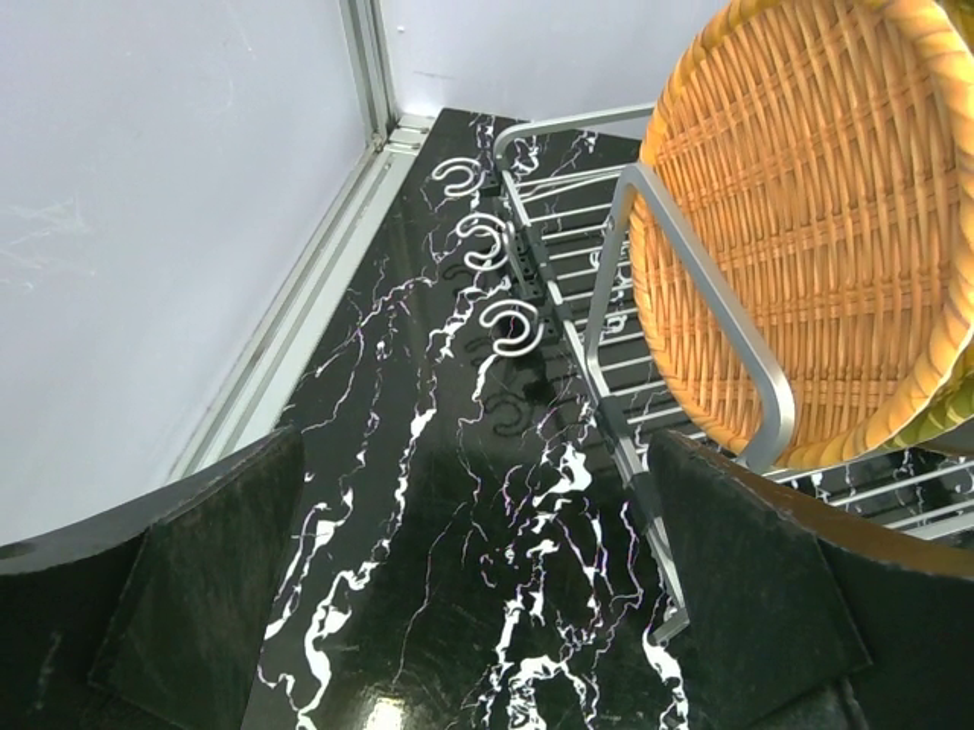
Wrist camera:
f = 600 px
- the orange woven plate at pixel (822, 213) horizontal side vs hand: right
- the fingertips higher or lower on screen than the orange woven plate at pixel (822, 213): lower
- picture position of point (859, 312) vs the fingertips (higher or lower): higher
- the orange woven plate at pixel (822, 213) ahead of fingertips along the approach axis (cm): 10
